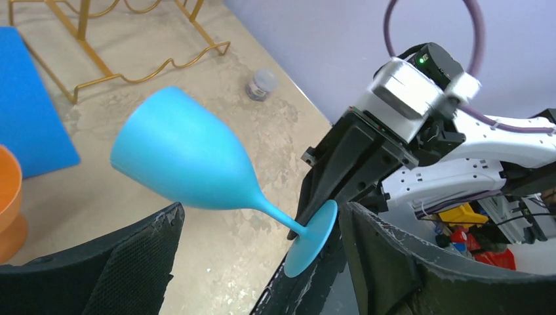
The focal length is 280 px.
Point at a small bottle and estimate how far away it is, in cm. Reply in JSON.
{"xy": [261, 84], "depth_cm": 64.0}
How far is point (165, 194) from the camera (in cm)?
21.5
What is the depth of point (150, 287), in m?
0.109
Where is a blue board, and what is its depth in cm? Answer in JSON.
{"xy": [33, 134], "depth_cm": 37.6}
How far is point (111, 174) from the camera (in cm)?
41.7
